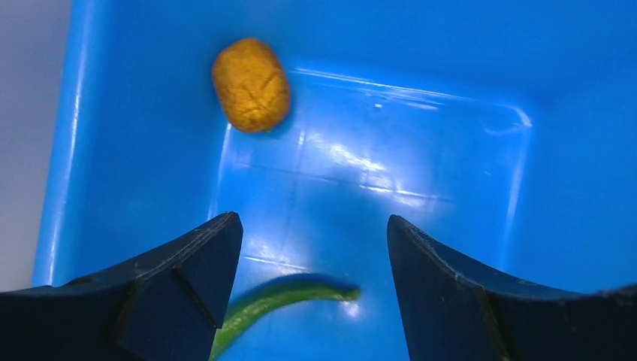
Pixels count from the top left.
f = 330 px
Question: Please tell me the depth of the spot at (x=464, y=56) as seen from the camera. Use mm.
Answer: I'd say 221 mm.

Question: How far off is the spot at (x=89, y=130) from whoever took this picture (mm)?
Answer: Roughly 151 mm from the viewpoint.

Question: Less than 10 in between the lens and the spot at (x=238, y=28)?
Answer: Yes

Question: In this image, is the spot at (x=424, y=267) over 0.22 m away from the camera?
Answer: No

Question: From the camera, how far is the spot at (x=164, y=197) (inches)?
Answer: 8.6 in, roughly.

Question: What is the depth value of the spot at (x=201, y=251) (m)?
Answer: About 0.103 m from the camera.

